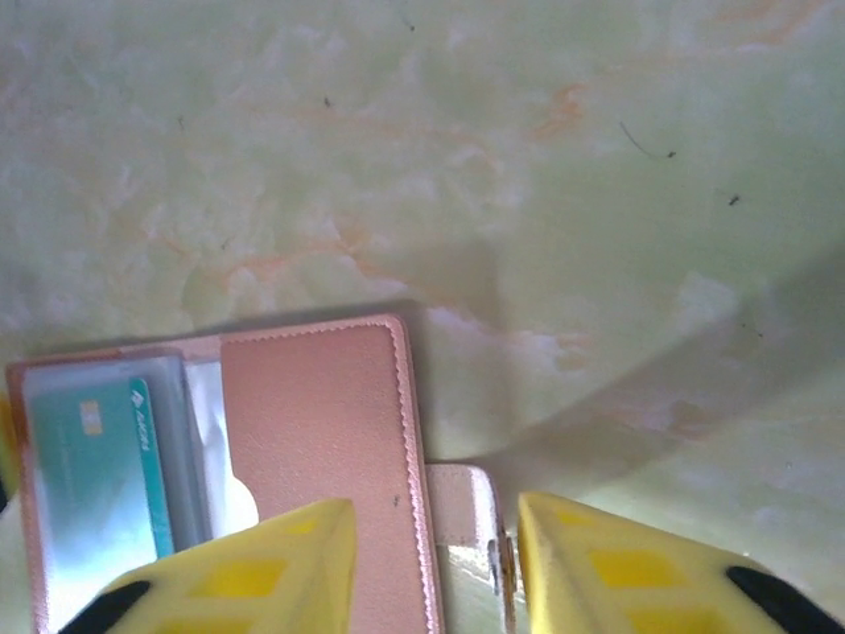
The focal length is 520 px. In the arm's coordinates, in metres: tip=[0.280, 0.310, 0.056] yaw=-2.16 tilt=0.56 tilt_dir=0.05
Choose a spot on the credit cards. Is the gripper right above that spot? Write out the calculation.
Credit cards: pixel (93, 476)
Going straight down, the gripper lands at: (492, 458)
Gap right in the image ≈ -0.130 m
Gap up in the image ≈ -0.012 m
Image right, in the arm's axes = (cos(yaw), sin(yaw)) = (cos(-2.16), sin(-2.16)) = (-0.556, -0.831)
Image up, in the arm's axes = (-sin(yaw), cos(yaw)) = (0.831, -0.556)
Move = gap right · image right + gap up · image up = -0.130 · (-0.556, -0.831) + (-0.012) · (0.831, -0.556) = (0.062, 0.115) m
Goal = tip + move = (0.280, 0.310) + (0.062, 0.115) = (0.342, 0.425) m
Distance to move = √(0.062² + 0.115²) = 0.131 m
Lined up (within 0.02 m)? 0.131 ≥ 0.02, so no
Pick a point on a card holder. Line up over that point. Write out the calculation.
Card holder: pixel (317, 423)
Going straight down, the gripper lands at: (492, 458)
Gap right in the image ≈ -0.050 m
Gap up in the image ≈ 0.007 m
Image right, in the arm's axes = (cos(yaw), sin(yaw)) = (cos(-2.16), sin(-2.16)) = (-0.556, -0.831)
Image up, in the arm's axes = (-sin(yaw), cos(yaw)) = (0.831, -0.556)
Move = gap right · image right + gap up · image up = -0.050 · (-0.556, -0.831) + 0.007 · (0.831, -0.556) = (0.034, 0.038) m
Goal = tip + move = (0.280, 0.310) + (0.034, 0.038) = (0.314, 0.348) m
Distance to move = √(0.034² + 0.038²) = 0.051 m
Lined up already (within 0.02 m)? 0.051 ≥ 0.02, so no
